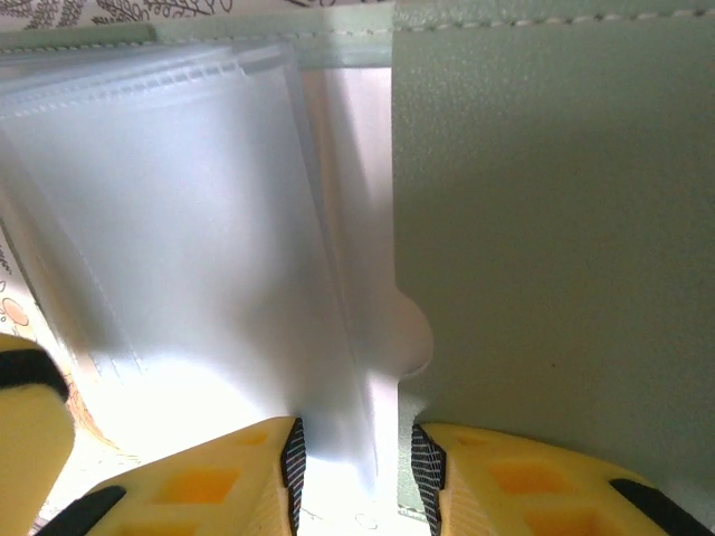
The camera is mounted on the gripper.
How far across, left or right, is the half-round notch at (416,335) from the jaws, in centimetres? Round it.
Right: 1 centimetre.
